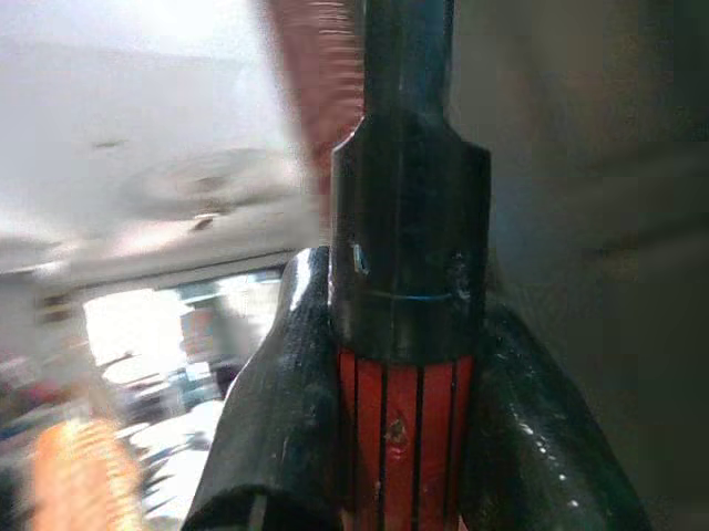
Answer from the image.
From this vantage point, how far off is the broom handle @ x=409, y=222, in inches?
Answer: around 2 inches
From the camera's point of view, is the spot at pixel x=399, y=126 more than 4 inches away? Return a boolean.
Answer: false
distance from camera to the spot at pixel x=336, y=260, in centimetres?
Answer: around 6 centimetres
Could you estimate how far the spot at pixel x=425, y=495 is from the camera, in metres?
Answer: around 0.07 metres
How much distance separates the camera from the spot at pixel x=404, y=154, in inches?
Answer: around 2 inches
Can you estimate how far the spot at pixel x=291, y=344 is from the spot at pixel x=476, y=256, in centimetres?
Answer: around 3 centimetres
